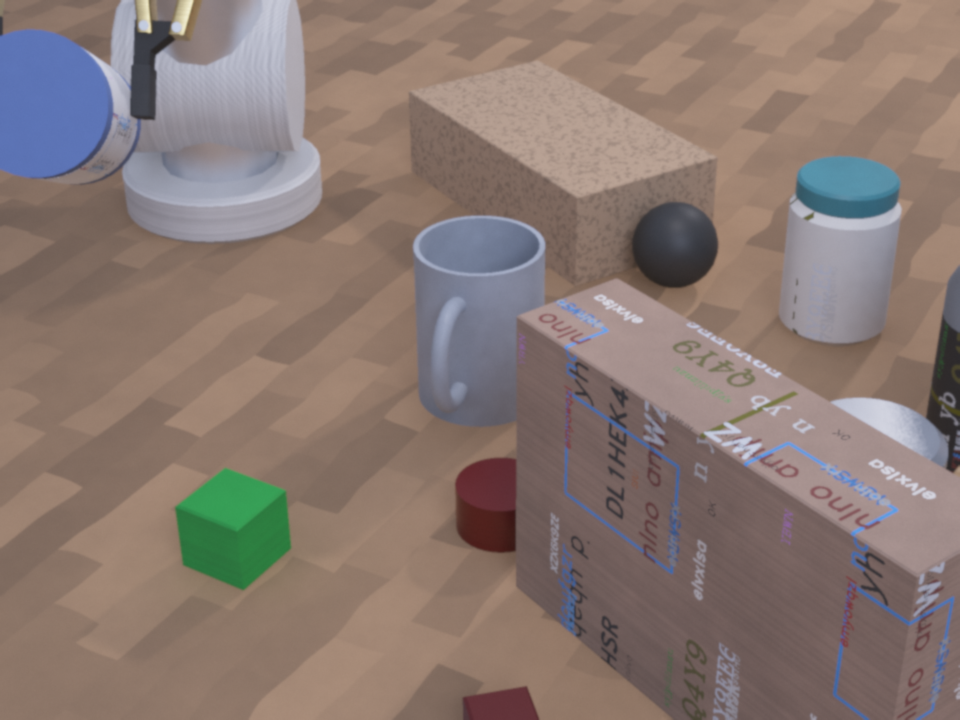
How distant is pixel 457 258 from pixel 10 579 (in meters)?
0.312

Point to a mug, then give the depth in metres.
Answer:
(473, 314), 0.881 metres

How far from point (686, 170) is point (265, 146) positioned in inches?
11.55

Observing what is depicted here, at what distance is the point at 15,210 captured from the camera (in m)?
1.171

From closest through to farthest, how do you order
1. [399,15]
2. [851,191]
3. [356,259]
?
[851,191] → [356,259] → [399,15]

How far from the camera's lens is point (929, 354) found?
0.982 m

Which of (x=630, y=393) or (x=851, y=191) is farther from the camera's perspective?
(x=851, y=191)

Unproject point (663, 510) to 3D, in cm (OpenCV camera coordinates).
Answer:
(7.7, 6.3, 66.8)

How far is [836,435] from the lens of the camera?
2.062ft

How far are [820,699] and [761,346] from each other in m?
0.399

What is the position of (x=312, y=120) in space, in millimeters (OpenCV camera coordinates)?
(-138, -197, 1310)

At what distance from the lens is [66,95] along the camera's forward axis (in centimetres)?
67.4

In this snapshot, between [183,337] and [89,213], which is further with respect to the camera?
[89,213]

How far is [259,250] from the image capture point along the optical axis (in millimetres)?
1112

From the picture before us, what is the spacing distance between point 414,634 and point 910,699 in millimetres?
259

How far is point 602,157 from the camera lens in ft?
3.539

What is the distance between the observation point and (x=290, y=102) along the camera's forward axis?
1100mm

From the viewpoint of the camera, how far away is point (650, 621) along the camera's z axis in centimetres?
70.4

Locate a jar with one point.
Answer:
[840,250]
